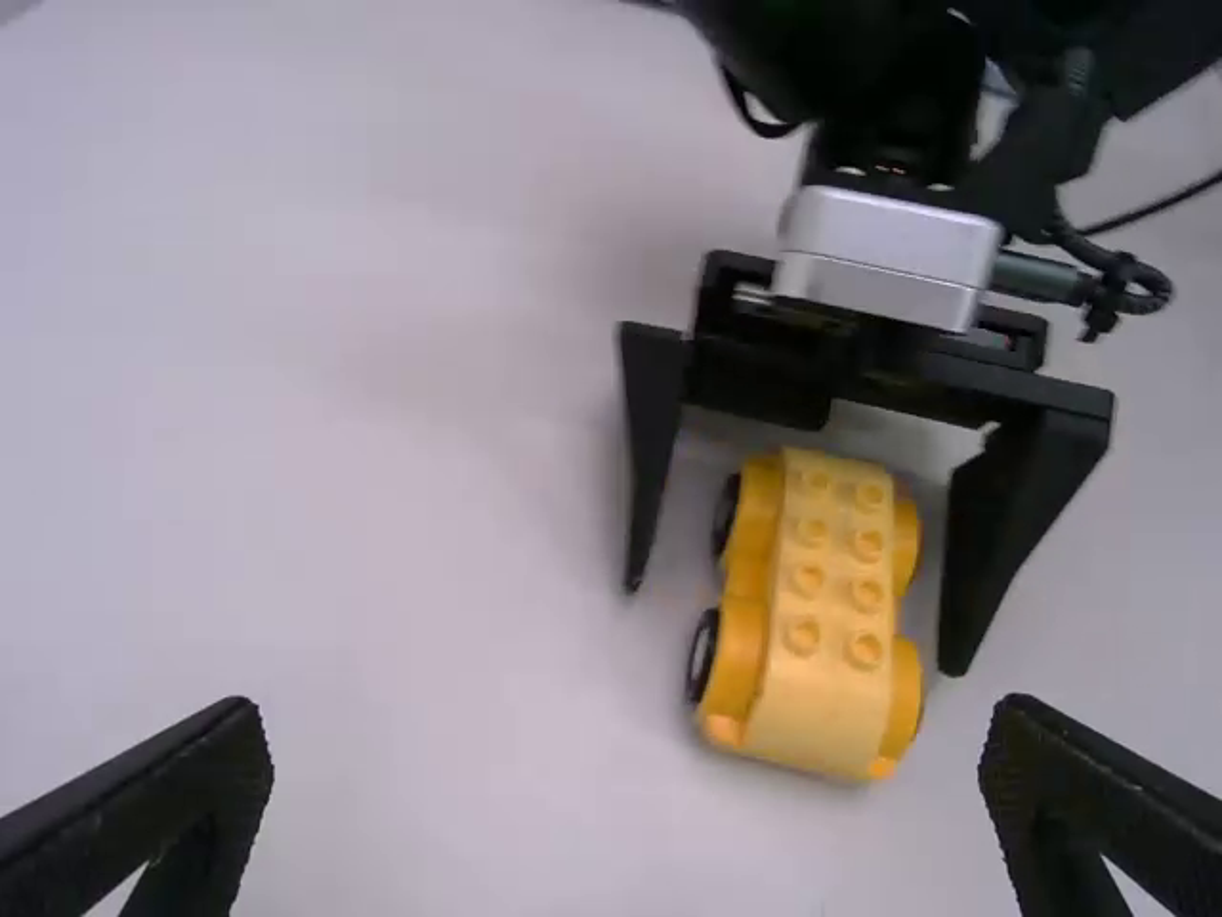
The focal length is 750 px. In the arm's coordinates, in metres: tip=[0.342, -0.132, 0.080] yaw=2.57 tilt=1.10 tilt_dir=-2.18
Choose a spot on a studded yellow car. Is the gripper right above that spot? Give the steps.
Studded yellow car: pixel (823, 602)
Going straight down, the gripper lands at: (601, 875)
Gap right in the image ≈ 0.056 m
Gap up in the image ≈ 0.059 m
Image right, in the arm's axes = (cos(yaw), sin(yaw)) = (cos(2.57), sin(2.57)) = (-0.841, 0.541)
Image up, in the arm's axes = (-sin(yaw), cos(yaw)) = (-0.541, -0.841)
Move = gap right × image right + gap up × image up = 0.056 × (-0.841, 0.541) + 0.059 × (-0.541, -0.841) = (-0.079, -0.019) m
New position = tip + move = (0.342, -0.132) + (-0.079, -0.019) = (0.263, -0.151) m
Distance to move = √((-0.079)² + (-0.019)²) = 0.081 m
Lined up (within 0.02 m)? 0.081 ≥ 0.02, so no
